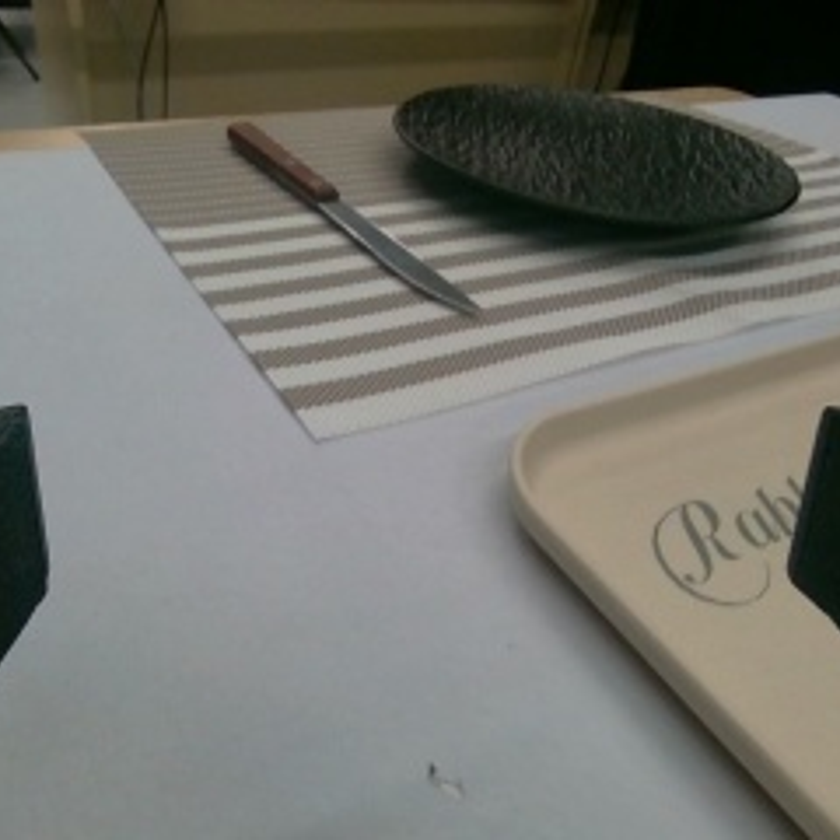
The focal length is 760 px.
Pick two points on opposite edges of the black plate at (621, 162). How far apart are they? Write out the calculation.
Actual size ≈ 20.2 cm
Edges: (395, 116), (797, 196)
Size in pixels = √((797 - 395)² + (196 - 116)²) = 410 px
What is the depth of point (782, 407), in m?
0.248
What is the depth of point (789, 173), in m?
0.385
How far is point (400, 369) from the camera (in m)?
0.253
